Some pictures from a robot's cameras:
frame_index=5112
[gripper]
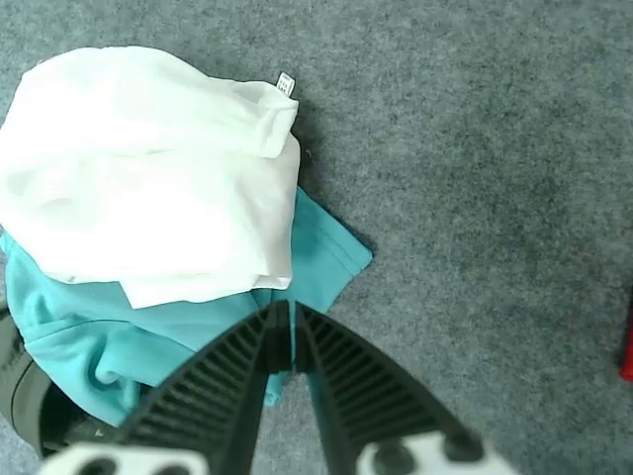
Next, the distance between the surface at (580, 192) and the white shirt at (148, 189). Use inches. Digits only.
9.2
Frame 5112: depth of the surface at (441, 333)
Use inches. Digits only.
10.6
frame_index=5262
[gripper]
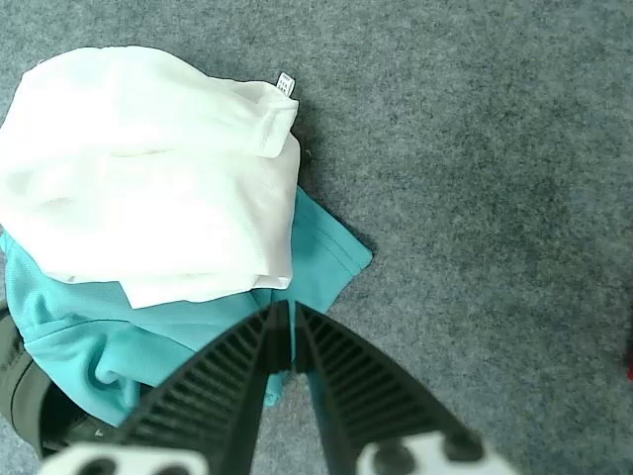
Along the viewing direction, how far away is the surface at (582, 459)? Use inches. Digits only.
10.6
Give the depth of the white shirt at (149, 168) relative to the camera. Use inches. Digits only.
8.1
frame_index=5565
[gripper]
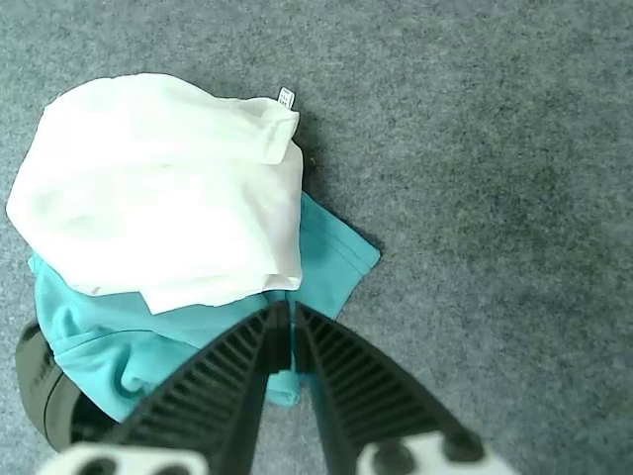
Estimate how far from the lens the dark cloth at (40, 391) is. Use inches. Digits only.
9.7
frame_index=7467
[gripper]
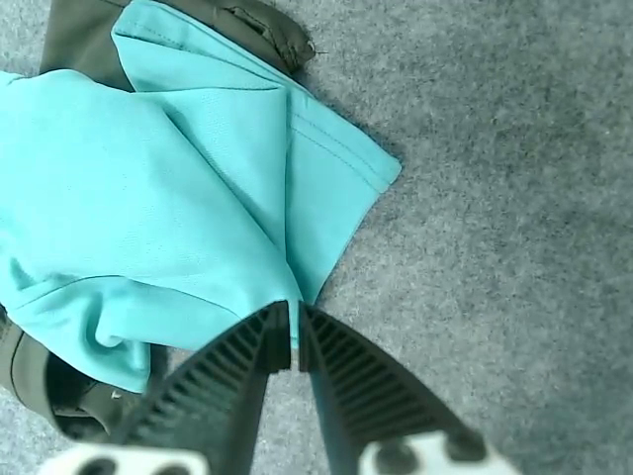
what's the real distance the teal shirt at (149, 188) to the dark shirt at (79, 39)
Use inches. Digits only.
3.3
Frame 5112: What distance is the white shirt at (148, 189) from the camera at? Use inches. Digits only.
8.0
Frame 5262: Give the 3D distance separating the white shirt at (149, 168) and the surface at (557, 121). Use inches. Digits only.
8.7
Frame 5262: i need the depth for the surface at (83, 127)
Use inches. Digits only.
8.0
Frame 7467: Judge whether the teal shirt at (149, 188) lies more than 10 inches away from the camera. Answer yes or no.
no
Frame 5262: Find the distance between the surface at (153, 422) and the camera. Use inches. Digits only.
3.3
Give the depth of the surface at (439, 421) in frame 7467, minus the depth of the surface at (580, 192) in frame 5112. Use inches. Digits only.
-6.9
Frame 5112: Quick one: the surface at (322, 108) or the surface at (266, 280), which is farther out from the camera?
surface at (322, 108)
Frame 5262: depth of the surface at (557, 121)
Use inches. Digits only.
10.1
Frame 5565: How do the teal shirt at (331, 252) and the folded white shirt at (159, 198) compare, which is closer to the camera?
folded white shirt
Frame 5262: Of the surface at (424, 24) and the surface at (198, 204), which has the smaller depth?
surface at (198, 204)
